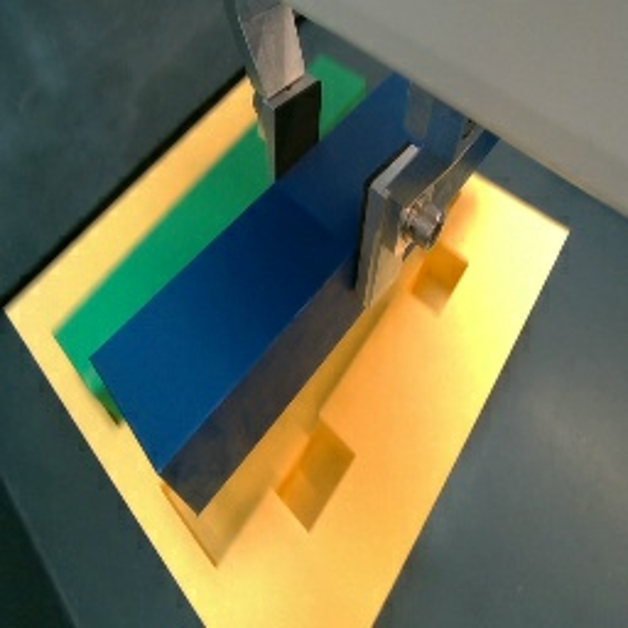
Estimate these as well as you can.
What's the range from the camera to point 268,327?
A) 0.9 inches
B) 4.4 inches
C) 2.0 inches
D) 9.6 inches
B)
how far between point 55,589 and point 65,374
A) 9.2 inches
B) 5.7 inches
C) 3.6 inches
C)
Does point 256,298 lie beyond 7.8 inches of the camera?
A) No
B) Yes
A)
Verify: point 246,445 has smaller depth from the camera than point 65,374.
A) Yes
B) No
A)
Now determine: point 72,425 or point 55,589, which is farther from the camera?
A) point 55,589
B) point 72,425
B)
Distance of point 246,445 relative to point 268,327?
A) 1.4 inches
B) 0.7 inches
A)
